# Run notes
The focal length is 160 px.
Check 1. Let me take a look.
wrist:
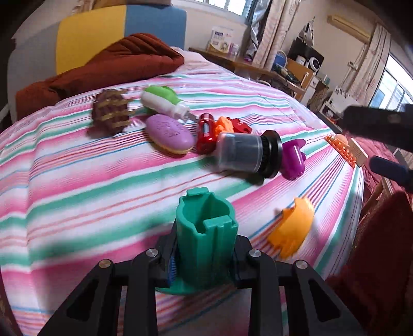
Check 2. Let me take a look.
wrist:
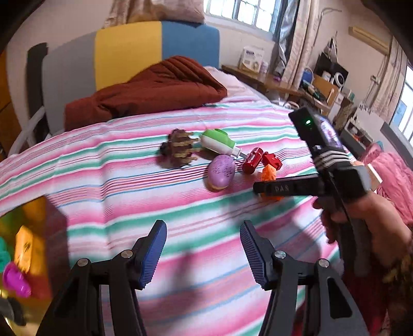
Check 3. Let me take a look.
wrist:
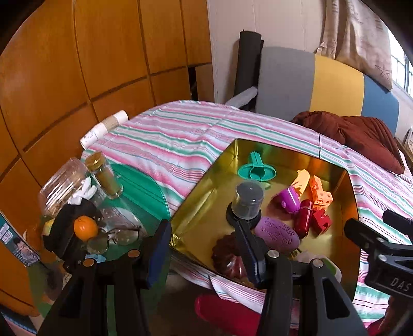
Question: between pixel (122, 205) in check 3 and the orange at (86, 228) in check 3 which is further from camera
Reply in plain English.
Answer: Measured from the camera, the farther of pixel (122, 205) in check 3 and the orange at (86, 228) in check 3 is pixel (122, 205) in check 3.

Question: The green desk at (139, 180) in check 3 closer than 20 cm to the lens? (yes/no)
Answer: no

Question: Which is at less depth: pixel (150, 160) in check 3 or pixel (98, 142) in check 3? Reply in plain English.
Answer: Checking pixel (150, 160) in check 3 against pixel (98, 142) in check 3, the one with less depth is pixel (150, 160) in check 3.

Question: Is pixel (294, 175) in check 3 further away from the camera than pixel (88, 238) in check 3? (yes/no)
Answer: yes

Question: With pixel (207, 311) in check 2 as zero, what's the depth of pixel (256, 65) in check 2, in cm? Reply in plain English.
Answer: Compared with pixel (207, 311) in check 2, pixel (256, 65) in check 2 is farther from the lens by 80 cm.

